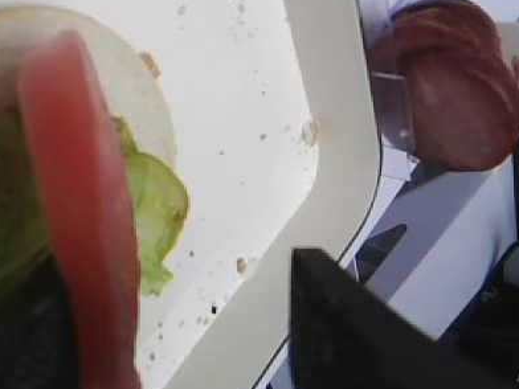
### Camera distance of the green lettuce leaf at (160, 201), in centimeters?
The camera is 18.1 cm from the green lettuce leaf at (160, 201).

